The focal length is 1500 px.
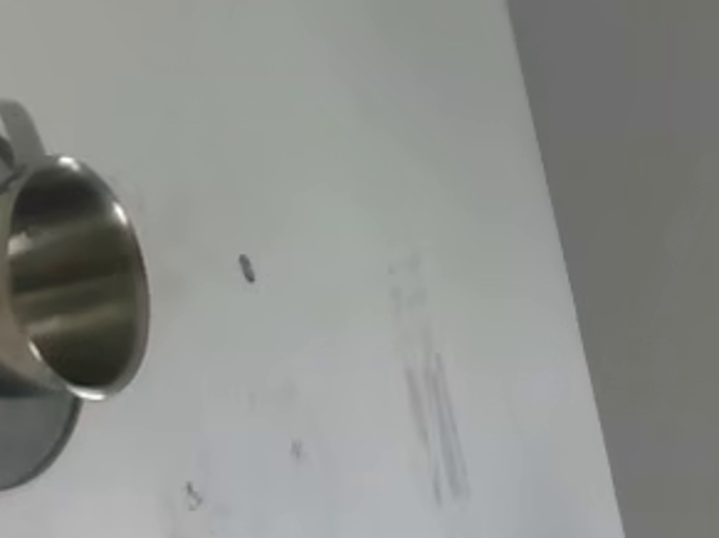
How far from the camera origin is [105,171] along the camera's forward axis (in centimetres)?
43.3

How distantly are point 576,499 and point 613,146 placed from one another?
19.57 inches

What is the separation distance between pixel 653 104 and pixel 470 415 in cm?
59.9

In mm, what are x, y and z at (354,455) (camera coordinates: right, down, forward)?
(-2, 68, 549)

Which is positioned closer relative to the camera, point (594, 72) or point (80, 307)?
point (80, 307)

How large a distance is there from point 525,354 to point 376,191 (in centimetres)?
16.9

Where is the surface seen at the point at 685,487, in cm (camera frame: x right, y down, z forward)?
(27.1, 18.2, 126.8)

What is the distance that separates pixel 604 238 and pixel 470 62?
507mm

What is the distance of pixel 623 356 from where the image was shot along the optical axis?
49.45 inches

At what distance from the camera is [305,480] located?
0.51 metres

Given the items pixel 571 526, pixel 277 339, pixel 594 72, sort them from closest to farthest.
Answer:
pixel 277 339 < pixel 571 526 < pixel 594 72

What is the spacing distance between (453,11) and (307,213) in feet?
0.76

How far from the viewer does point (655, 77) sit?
119.6 cm

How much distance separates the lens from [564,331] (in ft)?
2.67

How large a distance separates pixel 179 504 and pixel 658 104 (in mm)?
841

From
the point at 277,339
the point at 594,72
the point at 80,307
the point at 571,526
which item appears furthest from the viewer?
the point at 594,72

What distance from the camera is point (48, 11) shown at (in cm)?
42.2

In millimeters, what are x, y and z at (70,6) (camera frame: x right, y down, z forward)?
(-84, -76, 433)

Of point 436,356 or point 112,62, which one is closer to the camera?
point 112,62

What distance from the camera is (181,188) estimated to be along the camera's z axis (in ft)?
1.55

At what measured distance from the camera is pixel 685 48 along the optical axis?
3.882ft

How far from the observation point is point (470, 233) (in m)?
0.71
